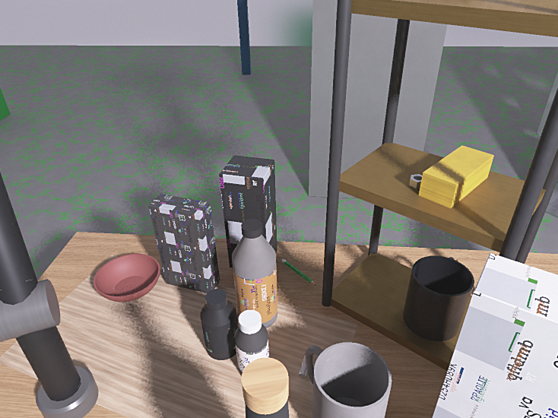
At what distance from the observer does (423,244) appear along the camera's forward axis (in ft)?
6.05

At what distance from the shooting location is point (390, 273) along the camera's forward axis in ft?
2.51

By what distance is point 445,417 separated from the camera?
0.42m

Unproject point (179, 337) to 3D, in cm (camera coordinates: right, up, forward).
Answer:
(-15.7, -20.3, 67.6)

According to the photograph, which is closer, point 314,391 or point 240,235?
point 314,391

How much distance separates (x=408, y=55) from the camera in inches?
69.00

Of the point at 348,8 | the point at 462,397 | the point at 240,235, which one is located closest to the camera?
the point at 462,397

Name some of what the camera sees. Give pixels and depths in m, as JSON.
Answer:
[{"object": "pencil", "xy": [298, 271], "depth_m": 0.788}, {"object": "block", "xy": [455, 175], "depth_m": 0.527}, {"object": "mug", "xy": [350, 387], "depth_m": 0.566}, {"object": "bottle", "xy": [250, 339], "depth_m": 0.566}]

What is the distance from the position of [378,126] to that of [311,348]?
1549 millimetres

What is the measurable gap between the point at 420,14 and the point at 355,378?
432mm

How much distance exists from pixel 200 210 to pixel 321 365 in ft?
0.97

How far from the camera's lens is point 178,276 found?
2.473 ft

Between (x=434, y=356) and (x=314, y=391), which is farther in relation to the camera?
(x=434, y=356)

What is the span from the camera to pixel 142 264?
795mm

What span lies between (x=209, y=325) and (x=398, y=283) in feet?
1.11

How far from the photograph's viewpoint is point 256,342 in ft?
1.87

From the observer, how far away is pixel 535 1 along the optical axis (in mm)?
415

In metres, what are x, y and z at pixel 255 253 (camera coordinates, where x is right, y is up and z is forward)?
(-0.033, -0.064, 0.612)
